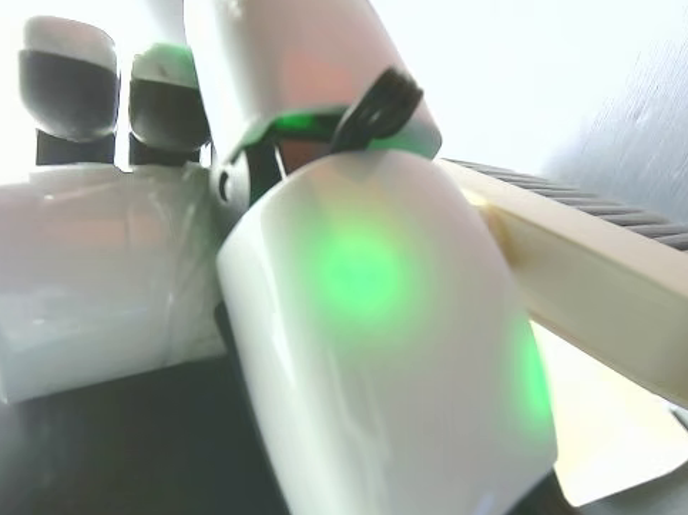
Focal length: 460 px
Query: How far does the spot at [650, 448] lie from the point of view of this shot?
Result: 22.5 cm
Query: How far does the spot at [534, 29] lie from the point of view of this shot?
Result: 20.6 cm
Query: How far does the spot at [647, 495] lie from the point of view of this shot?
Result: 24.9 cm
